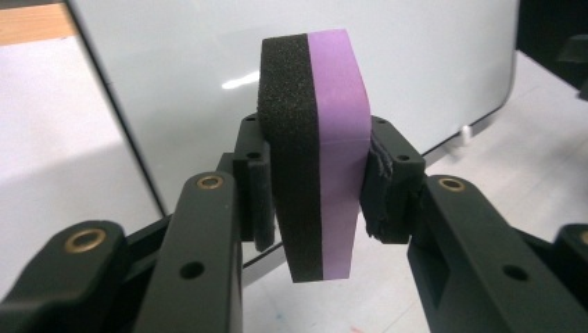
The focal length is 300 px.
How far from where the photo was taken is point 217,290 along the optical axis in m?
0.05

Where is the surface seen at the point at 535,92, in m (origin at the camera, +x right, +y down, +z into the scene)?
(0.354, -0.109, 0.436)

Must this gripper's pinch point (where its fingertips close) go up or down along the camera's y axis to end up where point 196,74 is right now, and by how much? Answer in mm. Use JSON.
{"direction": "up", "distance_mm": 41}

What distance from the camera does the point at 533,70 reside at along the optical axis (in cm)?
47.5

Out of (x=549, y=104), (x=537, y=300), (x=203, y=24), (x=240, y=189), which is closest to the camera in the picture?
(x=537, y=300)

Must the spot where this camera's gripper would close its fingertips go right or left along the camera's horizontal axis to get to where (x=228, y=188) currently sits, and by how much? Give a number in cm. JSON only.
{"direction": "left", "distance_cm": 2.1}

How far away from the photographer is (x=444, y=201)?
0.07m

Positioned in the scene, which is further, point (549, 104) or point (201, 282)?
point (549, 104)

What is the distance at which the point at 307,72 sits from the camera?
0.316 ft

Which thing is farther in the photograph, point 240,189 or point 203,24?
point 203,24

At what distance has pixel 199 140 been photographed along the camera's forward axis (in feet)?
0.51

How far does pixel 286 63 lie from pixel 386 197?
5.4 centimetres

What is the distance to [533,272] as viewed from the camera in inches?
2.10

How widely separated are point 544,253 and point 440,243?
0.93 inches

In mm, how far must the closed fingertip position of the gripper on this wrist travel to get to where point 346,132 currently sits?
20

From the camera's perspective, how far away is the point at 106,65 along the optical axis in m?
0.13

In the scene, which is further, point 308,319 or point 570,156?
point 570,156

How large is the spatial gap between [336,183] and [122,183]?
19.6 centimetres

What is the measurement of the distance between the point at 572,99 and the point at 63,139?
642mm

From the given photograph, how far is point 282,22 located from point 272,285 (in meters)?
0.17

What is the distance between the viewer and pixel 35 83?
0.871 ft

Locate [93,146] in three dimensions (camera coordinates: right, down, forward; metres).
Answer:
(-0.164, -0.017, 0.244)

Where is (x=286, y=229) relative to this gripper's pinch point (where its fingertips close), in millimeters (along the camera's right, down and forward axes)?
(-8, 29, 7)

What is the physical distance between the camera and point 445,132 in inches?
11.37

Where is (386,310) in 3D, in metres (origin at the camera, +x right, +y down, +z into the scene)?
(0.067, 0.105, 0.219)

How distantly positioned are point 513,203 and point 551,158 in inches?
4.24

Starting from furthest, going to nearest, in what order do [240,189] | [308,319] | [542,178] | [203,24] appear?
1. [542,178]
2. [308,319]
3. [203,24]
4. [240,189]
